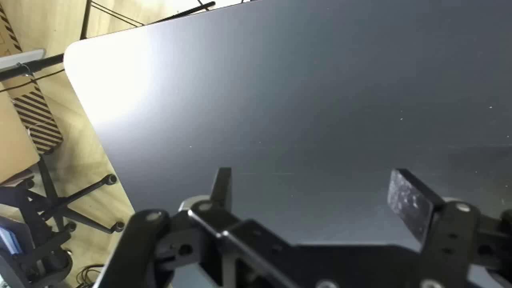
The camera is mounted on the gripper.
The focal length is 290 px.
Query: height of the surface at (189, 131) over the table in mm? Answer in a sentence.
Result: It's 0 mm up.
